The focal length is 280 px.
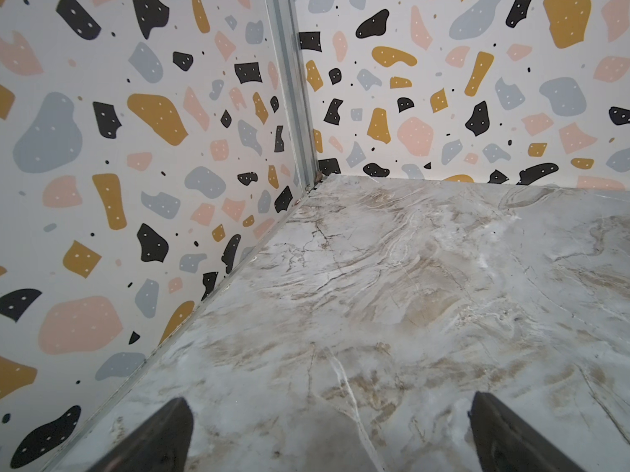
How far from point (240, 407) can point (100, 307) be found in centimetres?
17.7

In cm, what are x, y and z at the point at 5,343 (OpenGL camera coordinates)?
(-23.8, -7.8, -23.0)

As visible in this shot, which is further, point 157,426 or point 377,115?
point 377,115

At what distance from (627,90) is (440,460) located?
0.45 meters

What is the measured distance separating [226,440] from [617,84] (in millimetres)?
542

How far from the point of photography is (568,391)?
174 millimetres

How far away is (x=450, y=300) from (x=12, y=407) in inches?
14.73

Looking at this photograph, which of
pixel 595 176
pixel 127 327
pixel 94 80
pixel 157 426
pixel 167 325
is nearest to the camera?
pixel 157 426

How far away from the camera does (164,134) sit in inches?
12.69

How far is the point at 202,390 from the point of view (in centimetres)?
22.5

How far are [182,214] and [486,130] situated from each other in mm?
434

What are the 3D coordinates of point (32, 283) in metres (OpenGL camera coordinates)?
(-0.227, -0.036, -0.242)

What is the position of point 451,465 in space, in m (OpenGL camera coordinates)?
(0.081, -0.127, -0.155)

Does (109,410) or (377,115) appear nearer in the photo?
(109,410)

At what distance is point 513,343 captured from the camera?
20.7 cm

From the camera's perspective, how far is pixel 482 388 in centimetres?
18.5

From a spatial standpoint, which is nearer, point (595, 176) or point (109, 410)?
point (109, 410)

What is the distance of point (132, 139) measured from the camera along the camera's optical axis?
0.966 feet

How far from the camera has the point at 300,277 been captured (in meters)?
0.31

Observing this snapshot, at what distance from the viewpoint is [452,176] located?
460 millimetres

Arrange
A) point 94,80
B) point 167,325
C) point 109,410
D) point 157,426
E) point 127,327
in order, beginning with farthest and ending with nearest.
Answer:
1. point 167,325
2. point 127,327
3. point 94,80
4. point 109,410
5. point 157,426

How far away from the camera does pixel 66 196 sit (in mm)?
255

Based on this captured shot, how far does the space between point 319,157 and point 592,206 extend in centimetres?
41.1
